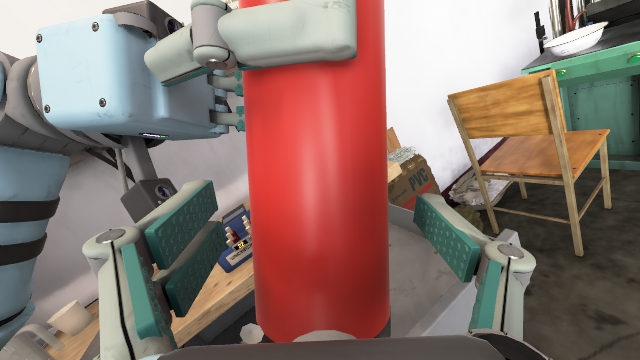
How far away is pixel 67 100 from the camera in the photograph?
0.370ft

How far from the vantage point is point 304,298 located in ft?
0.320

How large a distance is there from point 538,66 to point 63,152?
1.838m

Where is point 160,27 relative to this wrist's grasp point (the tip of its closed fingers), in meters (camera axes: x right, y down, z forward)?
(-0.093, -0.109, 0.005)

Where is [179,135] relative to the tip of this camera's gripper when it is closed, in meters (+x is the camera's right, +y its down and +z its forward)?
(-0.097, -0.051, 0.030)

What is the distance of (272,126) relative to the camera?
0.097m

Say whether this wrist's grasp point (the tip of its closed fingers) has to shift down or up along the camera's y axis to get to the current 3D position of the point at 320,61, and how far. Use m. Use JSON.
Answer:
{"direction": "up", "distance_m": 0.065}

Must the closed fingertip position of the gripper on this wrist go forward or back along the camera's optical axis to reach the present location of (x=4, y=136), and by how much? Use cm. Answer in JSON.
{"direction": "forward", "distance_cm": 2.1}

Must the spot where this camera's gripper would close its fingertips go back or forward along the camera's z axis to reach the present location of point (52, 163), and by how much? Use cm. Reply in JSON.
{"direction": "forward", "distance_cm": 5.0}

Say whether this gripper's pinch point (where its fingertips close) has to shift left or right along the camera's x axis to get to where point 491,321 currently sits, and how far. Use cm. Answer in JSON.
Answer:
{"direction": "right", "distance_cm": 4.6}

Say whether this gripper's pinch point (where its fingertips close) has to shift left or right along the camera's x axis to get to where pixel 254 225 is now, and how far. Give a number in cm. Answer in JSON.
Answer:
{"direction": "left", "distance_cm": 3.1}

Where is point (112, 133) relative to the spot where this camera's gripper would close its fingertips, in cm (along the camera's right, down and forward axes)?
(-12.8, -4.8, 1.2)

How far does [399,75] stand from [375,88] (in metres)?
1.557

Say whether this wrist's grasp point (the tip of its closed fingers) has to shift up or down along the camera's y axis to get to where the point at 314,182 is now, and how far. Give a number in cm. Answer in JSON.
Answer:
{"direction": "up", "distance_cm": 1.8}

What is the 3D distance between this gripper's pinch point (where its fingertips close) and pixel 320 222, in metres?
0.037

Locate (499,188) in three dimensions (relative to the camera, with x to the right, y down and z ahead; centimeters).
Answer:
(114.4, 5.4, 147.3)

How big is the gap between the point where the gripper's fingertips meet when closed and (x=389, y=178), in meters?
0.592

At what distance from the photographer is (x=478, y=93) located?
0.966 m

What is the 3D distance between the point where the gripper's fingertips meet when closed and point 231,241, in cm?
57.2

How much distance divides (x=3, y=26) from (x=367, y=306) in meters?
1.399
